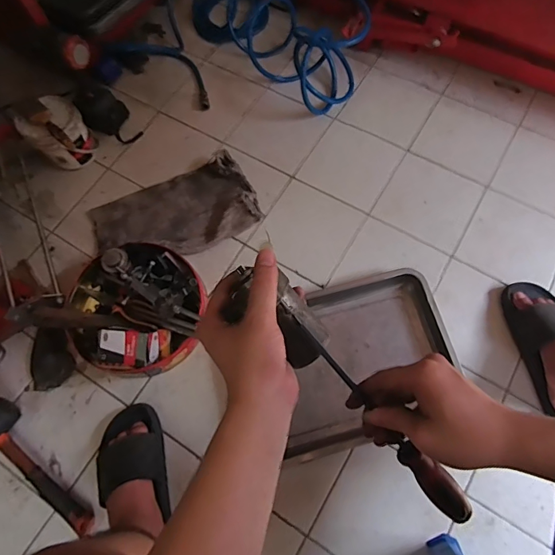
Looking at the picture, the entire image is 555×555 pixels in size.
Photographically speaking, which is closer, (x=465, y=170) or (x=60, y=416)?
(x=60, y=416)

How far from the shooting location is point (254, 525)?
306mm

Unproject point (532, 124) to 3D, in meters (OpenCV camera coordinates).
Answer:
(0.609, -0.369, 0.970)

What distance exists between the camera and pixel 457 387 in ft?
1.120

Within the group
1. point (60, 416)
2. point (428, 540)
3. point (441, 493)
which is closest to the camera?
point (441, 493)

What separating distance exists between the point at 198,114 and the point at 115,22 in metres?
0.277

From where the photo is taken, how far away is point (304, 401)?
31.69 inches

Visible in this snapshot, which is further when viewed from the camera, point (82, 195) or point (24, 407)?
point (82, 195)

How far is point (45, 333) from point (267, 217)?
50.1 centimetres

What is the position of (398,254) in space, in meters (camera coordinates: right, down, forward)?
(0.259, -0.052, 0.893)

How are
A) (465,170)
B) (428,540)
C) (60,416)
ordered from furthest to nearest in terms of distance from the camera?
(465,170) > (60,416) > (428,540)

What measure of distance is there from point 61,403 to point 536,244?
3.317ft

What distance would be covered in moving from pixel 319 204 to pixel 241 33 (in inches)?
21.21

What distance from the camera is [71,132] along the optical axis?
90.8cm

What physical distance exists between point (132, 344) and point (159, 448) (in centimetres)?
18.8

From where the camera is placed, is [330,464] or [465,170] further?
[465,170]

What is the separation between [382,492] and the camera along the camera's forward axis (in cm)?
75.8

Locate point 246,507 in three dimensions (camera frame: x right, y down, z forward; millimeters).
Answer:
(-21, 158, 306)

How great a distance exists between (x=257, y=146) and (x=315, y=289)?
0.370 m

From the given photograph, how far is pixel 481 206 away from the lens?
913mm

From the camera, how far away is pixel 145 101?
105.9 cm

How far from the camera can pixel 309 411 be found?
2.621 ft

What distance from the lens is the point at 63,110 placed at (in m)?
0.928
